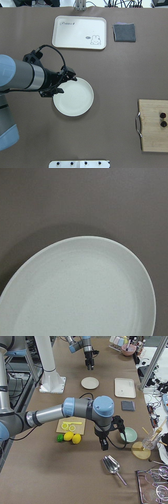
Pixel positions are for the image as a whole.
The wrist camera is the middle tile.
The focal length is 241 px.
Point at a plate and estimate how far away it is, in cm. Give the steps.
Pixel: (73, 297)
Endpoints: (3, 290), (153, 290)
Apparent size = 153 − 3 = 150 px
Physical size ≈ 20.3 cm
Distance = focal length × physical size ÷ apparent size = 241 × 20.3 ÷ 150 = 32.6 cm
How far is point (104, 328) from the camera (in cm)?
33.6
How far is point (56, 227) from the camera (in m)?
0.301
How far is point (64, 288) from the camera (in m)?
0.306
